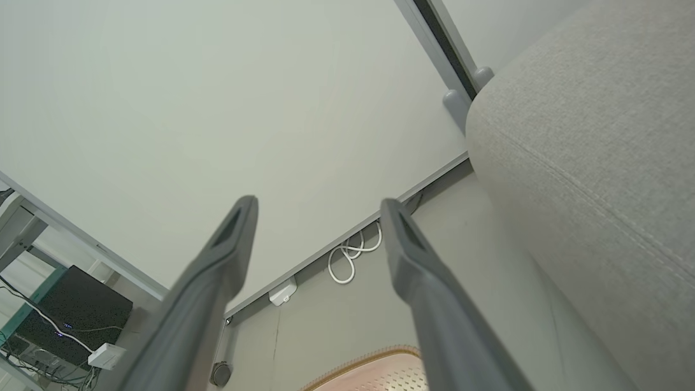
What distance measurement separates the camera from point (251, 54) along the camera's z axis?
62.4 centimetres

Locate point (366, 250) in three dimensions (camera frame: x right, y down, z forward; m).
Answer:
(0.053, 0.158, 0.904)

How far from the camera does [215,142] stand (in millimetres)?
709

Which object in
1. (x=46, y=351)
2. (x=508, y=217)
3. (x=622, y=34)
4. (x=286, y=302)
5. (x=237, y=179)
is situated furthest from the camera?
(x=46, y=351)

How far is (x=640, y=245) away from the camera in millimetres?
207

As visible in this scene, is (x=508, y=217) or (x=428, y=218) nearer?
(x=508, y=217)

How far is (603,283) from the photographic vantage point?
242 millimetres

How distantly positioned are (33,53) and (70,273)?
5.670 feet

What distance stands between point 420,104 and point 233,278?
71.4cm

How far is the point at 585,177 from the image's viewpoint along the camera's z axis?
0.830ft

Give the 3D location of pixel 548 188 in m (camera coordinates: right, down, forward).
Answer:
(0.179, -0.006, 0.288)

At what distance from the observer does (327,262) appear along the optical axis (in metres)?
0.987

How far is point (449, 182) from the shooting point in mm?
889

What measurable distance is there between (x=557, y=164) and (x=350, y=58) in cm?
49.0

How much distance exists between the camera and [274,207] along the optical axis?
2.676 feet

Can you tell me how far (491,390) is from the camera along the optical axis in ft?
0.178

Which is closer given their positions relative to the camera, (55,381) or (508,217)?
(508,217)

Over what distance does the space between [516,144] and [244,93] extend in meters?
0.543

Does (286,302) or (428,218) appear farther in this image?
(286,302)

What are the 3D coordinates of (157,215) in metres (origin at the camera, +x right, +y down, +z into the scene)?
(-0.504, 0.053, 0.787)

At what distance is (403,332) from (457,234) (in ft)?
0.846

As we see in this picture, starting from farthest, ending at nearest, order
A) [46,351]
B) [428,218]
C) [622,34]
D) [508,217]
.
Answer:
[46,351] > [428,218] > [508,217] > [622,34]
